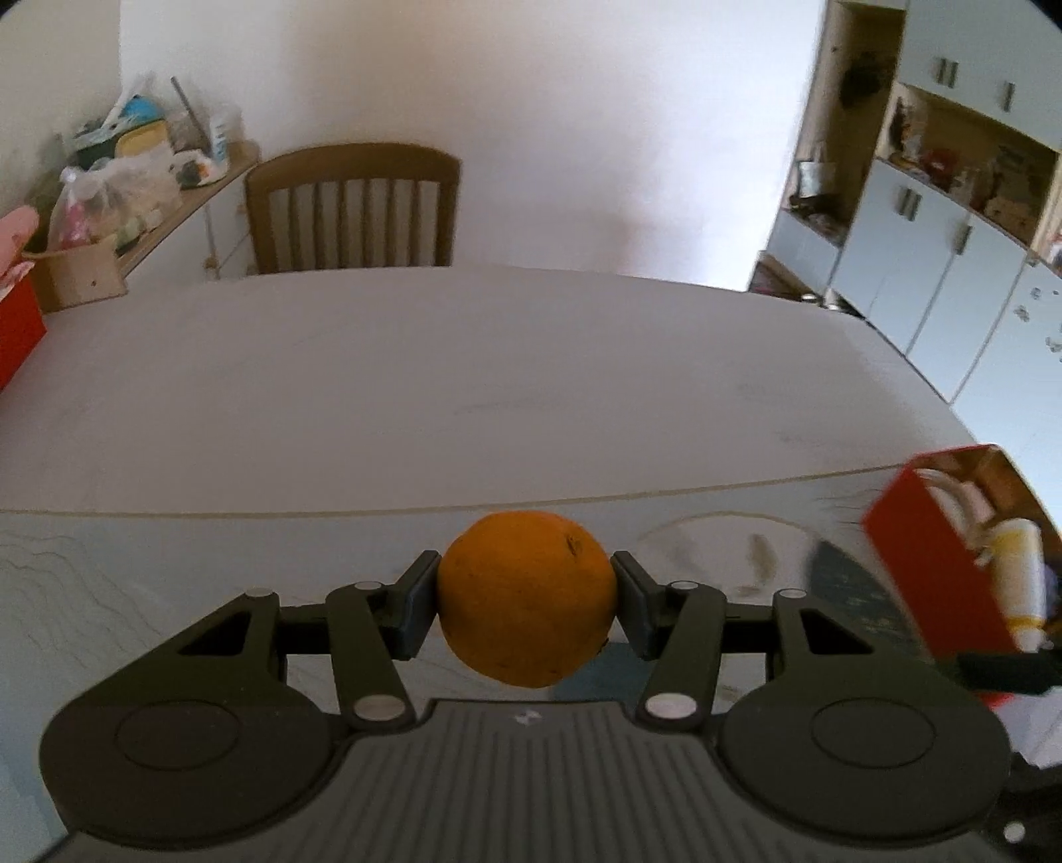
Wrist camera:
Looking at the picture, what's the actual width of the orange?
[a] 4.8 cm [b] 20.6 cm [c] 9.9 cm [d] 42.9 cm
[a] 4.8 cm
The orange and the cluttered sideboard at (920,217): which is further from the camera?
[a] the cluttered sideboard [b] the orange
[a] the cluttered sideboard
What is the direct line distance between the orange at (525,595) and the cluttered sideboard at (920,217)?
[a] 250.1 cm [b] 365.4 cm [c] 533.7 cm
[a] 250.1 cm
